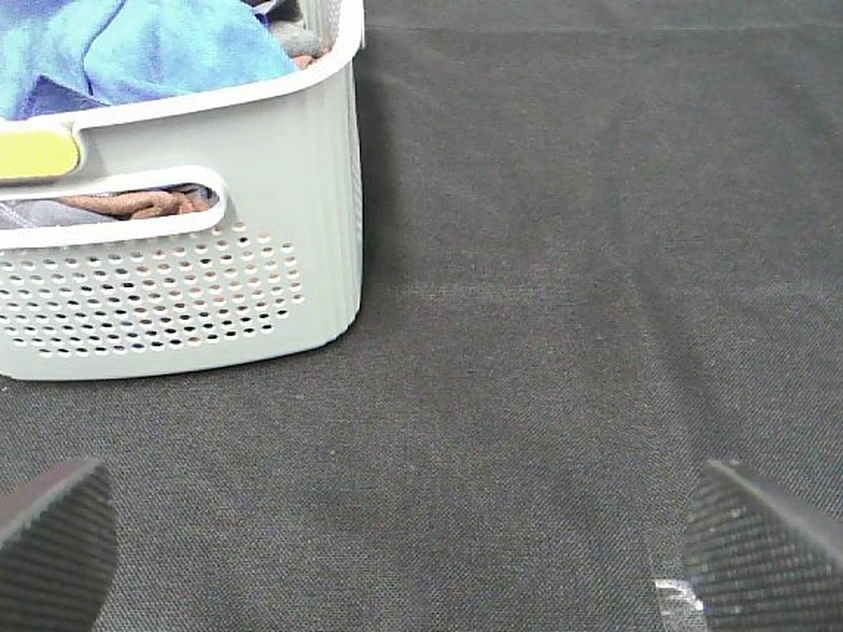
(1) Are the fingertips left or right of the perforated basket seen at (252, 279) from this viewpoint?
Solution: Right.
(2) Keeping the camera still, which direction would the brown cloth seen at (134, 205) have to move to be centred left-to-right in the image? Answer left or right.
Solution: Right.
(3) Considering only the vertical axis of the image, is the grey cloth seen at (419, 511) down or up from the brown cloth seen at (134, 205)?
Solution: Down.
